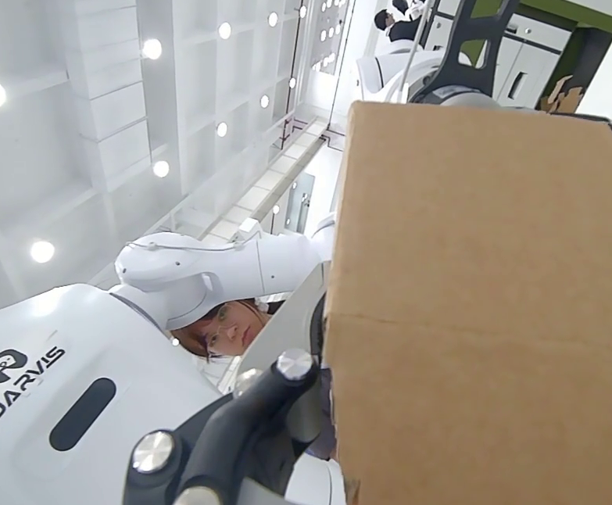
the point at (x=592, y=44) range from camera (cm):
72.2
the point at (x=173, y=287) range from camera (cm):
52.6
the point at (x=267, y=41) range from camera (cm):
555.9
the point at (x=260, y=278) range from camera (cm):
52.7
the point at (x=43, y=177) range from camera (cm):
393.9
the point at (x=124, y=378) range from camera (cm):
38.2
